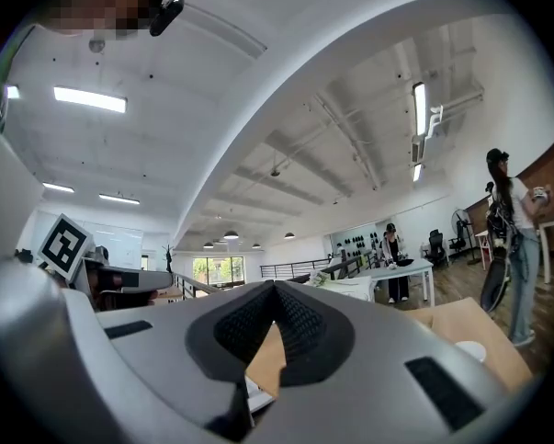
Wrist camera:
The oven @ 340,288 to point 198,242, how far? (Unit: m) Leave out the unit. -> 8.42
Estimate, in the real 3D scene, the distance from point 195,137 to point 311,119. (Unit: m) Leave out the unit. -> 2.47
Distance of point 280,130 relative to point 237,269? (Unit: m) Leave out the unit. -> 7.76
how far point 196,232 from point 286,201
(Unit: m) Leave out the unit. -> 5.57
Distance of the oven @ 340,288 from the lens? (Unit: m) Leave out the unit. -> 0.67
